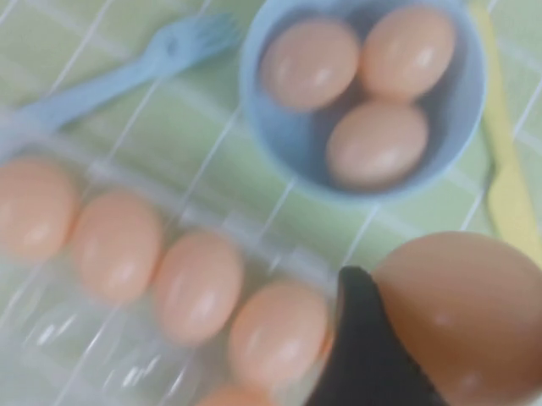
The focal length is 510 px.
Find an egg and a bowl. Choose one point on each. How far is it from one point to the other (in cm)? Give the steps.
Egg: at (309, 65), depth ≈ 25.9 cm
Bowl: at (294, 137), depth ≈ 27.3 cm
Difference in the image plane ≈ 3.5 cm
Depth difference = 27.3 − 25.9 = 1.4 cm
Total distance = √(difference in the image plane² + depth difference²) = √(3.5² + 1.4²) = 3.8 cm
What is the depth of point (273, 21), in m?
0.265
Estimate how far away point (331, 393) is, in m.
0.066
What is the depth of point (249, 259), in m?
0.281
